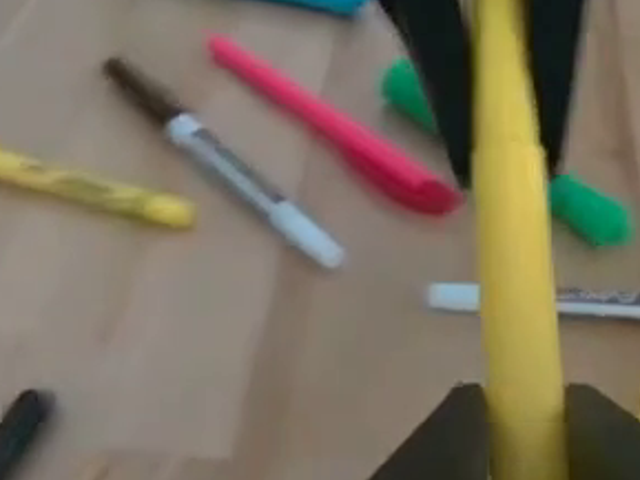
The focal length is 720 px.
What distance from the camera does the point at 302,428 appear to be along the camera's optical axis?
0.22 m

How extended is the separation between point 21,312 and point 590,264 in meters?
0.20

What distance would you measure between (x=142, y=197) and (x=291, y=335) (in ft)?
0.25

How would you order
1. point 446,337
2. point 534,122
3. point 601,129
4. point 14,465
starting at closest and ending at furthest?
point 534,122 → point 14,465 → point 446,337 → point 601,129

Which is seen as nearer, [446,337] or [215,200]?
[446,337]

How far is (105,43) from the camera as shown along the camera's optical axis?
338 mm

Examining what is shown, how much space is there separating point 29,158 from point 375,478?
25.5cm

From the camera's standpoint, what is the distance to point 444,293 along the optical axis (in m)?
0.24

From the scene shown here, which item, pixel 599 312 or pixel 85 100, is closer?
pixel 599 312

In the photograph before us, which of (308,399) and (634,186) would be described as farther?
(634,186)

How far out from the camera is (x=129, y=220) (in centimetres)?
27.6

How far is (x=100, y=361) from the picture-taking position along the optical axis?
24.0 cm

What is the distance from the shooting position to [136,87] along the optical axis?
0.31 metres

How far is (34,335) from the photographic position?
247mm

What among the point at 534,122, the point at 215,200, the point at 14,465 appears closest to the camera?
the point at 534,122

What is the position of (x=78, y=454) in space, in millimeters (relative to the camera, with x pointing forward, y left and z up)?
(220, 68, -63)

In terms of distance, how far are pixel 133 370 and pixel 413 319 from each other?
9.1 cm

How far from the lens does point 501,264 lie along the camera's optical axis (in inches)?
4.18

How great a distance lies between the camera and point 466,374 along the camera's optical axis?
9.12 inches

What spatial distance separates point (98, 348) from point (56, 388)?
0.02 meters

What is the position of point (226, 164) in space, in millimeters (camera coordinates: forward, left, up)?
(279, 32, 27)

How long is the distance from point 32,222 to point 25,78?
3.09 inches

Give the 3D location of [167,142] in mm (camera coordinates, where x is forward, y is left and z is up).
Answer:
(300, 57, 37)
